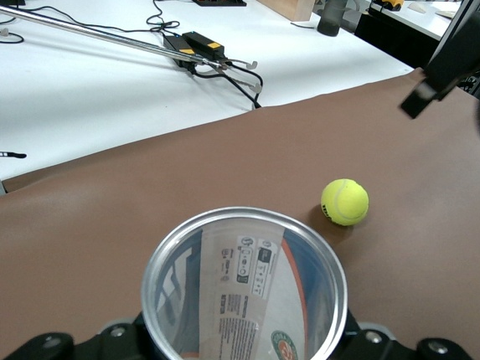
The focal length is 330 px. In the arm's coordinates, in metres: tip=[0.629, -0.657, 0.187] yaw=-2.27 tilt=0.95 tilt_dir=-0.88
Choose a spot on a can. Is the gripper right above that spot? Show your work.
Can: at (245, 290)
Going straight down, the gripper lands at: (243, 329)
Gap right in the picture ≈ -0.004 m
Gap up in the picture ≈ 0.011 m
Picture right, in the arm's axes = (cos(yaw), sin(yaw)) = (cos(-2.27), sin(-2.27)) = (-0.644, -0.765)
Picture up, in the arm's axes = (-sin(yaw), cos(yaw)) = (0.765, -0.644)
Move = gap right * picture right + gap up * picture up = -0.004 * (-0.644, -0.765) + 0.011 * (0.765, -0.644) = (0.011, -0.004) m
New position = tip + move = (0.629, -0.657) + (0.011, -0.004) = (0.640, -0.661) m
Distance to move = sqrt(0.011^2 + (-0.004)^2) = 0.012 m
Lined up (within 0.02 m)? 0.012 < 0.02, so yes
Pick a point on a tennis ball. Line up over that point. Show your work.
Tennis ball: at (343, 200)
Going straight down, the gripper lands at: (243, 329)
Gap right in the picture ≈ 0.146 m
Gap up in the picture ≈ 0.241 m
Picture right, in the arm's axes = (cos(yaw), sin(yaw)) = (cos(-2.27), sin(-2.27)) = (-0.644, -0.765)
Picture up, in the arm's axes = (-sin(yaw), cos(yaw)) = (0.765, -0.644)
Move = gap right * picture right + gap up * picture up = 0.146 * (-0.644, -0.765) + 0.241 * (0.765, -0.644) = (0.090, -0.267) m
New position = tip + move = (0.629, -0.657) + (0.090, -0.267) = (0.719, -0.924) m
Distance to move = sqrt(0.090^2 + (-0.267)^2) = 0.282 m
Lined up before the move (within 0.02 m)? 0.282 >= 0.02, so no
